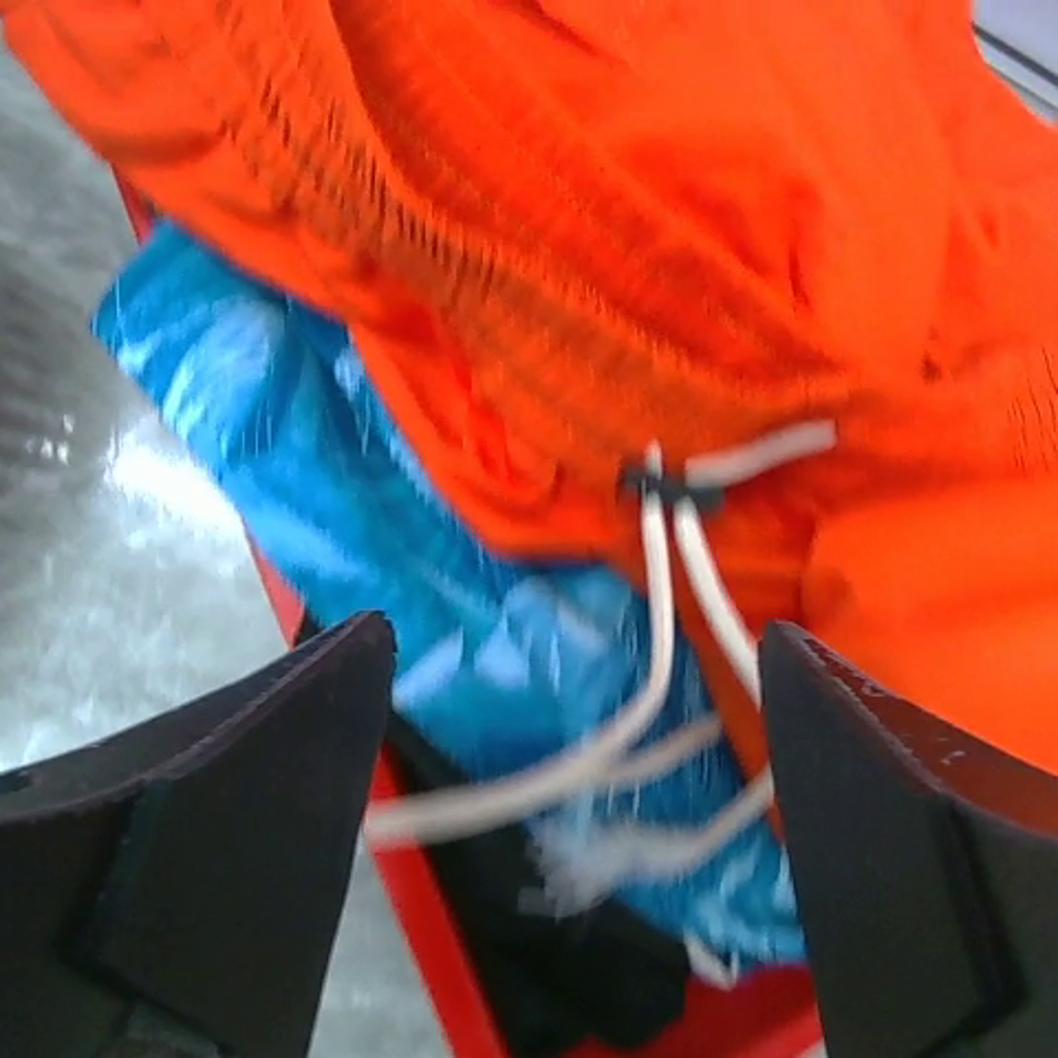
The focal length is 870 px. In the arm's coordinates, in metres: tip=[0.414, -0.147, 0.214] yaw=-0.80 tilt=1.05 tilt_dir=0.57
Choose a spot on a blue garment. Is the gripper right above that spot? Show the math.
Blue garment: pixel (521, 655)
Going straight down, the gripper lands at: (493, 639)
Gap right in the image: about 0.006 m
Gap up in the image: about -0.003 m
Image right, in the arm's axes = (cos(yaw), sin(yaw)) = (cos(-0.80), sin(-0.80)) = (0.697, -0.717)
Image up, in the arm's axes = (-sin(yaw), cos(yaw)) = (0.717, 0.697)
Move = gap right * image right + gap up * image up = 0.006 * (0.697, -0.717) + (-0.003) * (0.717, 0.697) = (0.002, -0.006) m
Goal = tip + move = (0.414, -0.147) + (0.002, -0.006) = (0.416, -0.153) m
Distance to move = sqrt(0.002^2 + (-0.006)^2) = 0.006 m
Lined up (within 0.02 m)? 0.006 < 0.02, so yes
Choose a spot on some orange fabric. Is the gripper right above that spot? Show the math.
Orange fabric: pixel (600, 230)
Going straight down, the gripper lands at: (493, 639)
Gap right in the image: about 0.020 m
Gap up in the image: about 0.104 m
Image right, in the arm's axes = (cos(yaw), sin(yaw)) = (cos(-0.80), sin(-0.80)) = (0.697, -0.717)
Image up, in the arm's axes = (-sin(yaw), cos(yaw)) = (0.717, 0.697)
Move = gap right * image right + gap up * image up = 0.020 * (0.697, -0.717) + 0.104 * (0.717, 0.697) = (0.089, 0.058) m
Goal = tip + move = (0.414, -0.147) + (0.089, 0.058) = (0.503, -0.089) m
Distance to move = sqrt(0.089^2 + 0.058^2) = 0.106 m
Lined up (within 0.02 m)? 0.106 >= 0.02, so no
